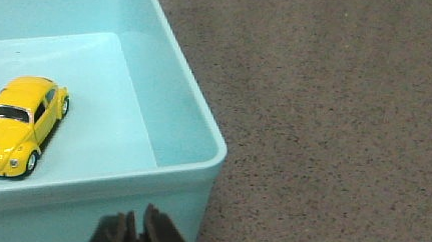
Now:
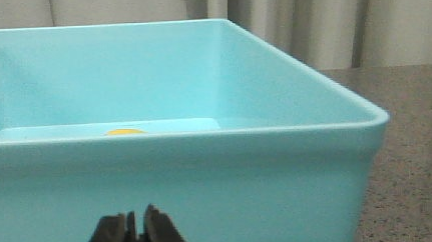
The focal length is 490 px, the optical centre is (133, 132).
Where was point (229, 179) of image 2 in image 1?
[101, 206]
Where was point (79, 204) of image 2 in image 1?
out of view
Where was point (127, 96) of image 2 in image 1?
[29, 13]
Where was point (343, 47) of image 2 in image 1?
out of view
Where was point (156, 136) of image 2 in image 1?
[40, 188]
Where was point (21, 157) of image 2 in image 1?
out of view
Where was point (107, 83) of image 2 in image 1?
[7, 1]
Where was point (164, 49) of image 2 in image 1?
out of view
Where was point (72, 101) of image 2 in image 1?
out of view
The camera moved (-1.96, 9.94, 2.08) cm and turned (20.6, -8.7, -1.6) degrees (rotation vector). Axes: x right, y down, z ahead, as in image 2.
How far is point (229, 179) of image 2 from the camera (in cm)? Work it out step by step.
Same point in image 1: (101, 206)
Lens distortion: small
With the camera's turn undone = (101, 206) rotated by (-20.6, 8.7, 1.6) degrees = (172, 406)
Parallax in y = 406 - 179 = 227 px
Pixels from centre = 406 - 132 = 274 px
Depth = (focal length × move down - pixels from centre × move ahead) / parallax = (490 × 9.94 - 274 × 2.08) / 227 = (4870.6 - 569.92) / 227 = 4300.68 / 227 = 18.9 cm
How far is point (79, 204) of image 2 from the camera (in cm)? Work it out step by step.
Same point in image 1: out of view, so can't triangulate
Depth by eye ≈ 19.2 cm
